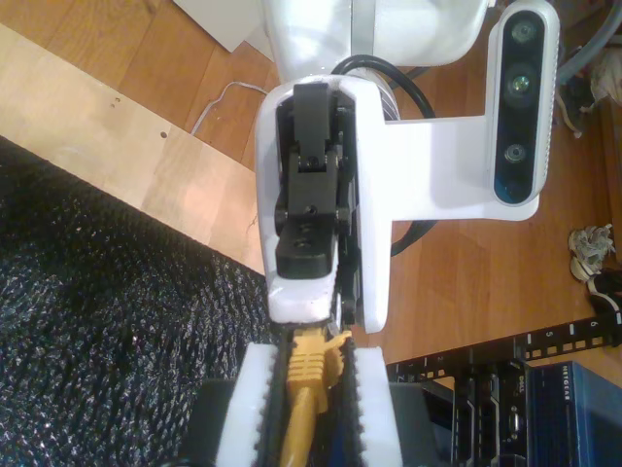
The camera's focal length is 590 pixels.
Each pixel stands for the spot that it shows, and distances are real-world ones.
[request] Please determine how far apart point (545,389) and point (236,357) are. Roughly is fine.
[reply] 28 cm.
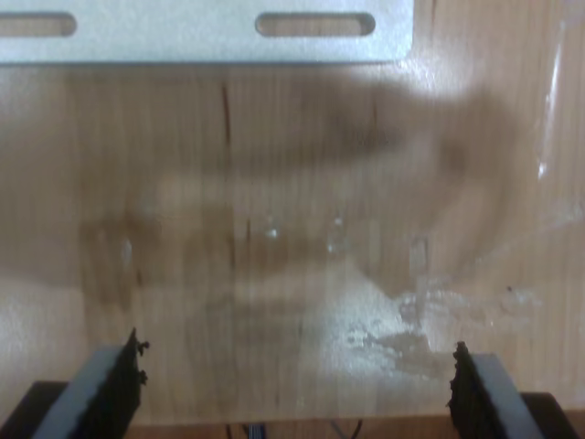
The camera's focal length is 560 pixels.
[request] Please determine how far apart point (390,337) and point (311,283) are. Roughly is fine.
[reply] 3 cm.
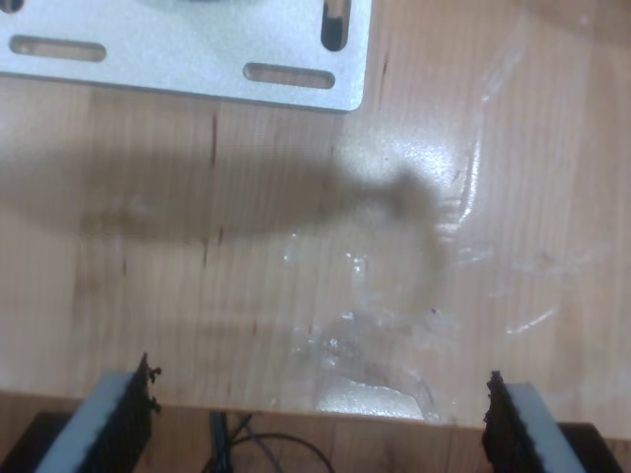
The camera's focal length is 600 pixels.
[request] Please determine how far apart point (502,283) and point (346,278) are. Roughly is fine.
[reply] 6 cm.
